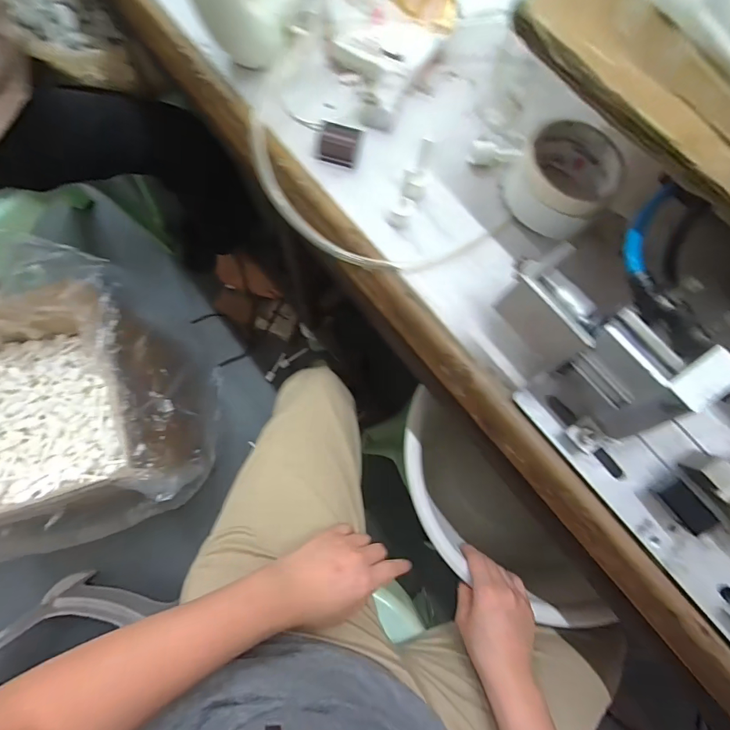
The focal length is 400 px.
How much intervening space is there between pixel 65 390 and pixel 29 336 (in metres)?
0.111

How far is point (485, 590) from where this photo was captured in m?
0.417

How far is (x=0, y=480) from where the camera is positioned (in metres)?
0.689

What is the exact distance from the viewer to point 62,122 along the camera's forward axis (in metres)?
0.605

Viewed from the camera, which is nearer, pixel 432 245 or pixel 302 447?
pixel 432 245

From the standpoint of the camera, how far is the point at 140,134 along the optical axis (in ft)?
2.149

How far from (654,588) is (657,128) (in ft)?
1.010

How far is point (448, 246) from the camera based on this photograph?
0.364 meters

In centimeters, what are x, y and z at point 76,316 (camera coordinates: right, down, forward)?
(-41.5, -7.0, 57.9)

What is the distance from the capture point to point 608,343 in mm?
248

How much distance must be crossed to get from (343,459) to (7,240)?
2.174ft

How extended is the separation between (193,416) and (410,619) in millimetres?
431

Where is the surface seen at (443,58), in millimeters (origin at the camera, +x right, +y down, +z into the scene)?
(81, -315, 415)

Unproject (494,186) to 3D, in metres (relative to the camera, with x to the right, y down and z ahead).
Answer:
(0.123, -0.169, 0.381)

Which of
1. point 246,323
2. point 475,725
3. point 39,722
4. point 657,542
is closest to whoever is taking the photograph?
point 39,722

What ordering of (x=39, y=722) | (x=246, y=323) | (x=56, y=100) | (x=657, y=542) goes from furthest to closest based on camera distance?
(x=246, y=323), (x=56, y=100), (x=657, y=542), (x=39, y=722)

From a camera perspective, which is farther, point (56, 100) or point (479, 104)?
point (56, 100)

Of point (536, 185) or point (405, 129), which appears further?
point (405, 129)

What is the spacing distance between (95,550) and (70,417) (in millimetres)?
497

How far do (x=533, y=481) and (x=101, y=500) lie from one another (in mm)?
666

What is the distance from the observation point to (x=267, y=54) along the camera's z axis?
39.0 centimetres

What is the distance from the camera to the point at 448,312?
0.350 meters

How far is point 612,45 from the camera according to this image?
243mm
